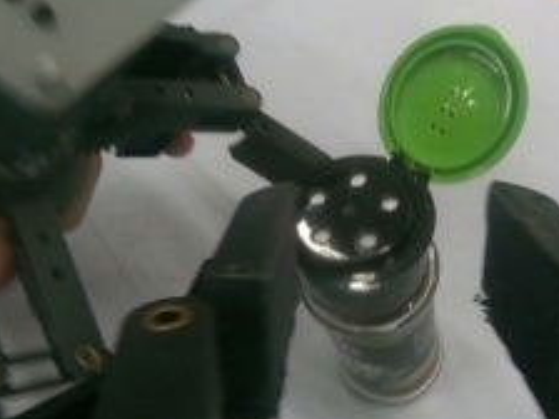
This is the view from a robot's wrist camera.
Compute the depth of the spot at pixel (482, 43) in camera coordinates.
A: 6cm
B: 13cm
B
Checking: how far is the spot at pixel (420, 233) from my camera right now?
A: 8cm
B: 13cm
B
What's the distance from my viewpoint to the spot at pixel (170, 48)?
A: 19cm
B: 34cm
A
